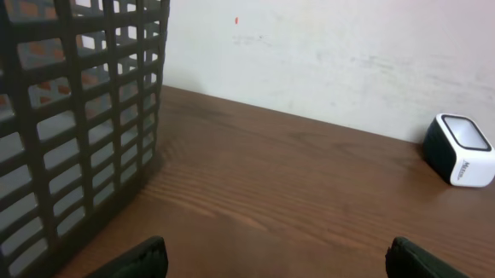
From the viewpoint of someone looking back toward the camera, is the basket at [77, 111] on their left or right?
=> Right.
For someone behind the camera facing the same way, is the scanner at [462, 149] on their right-hand side?
=> Yes.
Were the basket at [77, 111] exchanged with an item placed at the very middle of the picture, in which direction, left or right, would the item be carried?
=> Left.
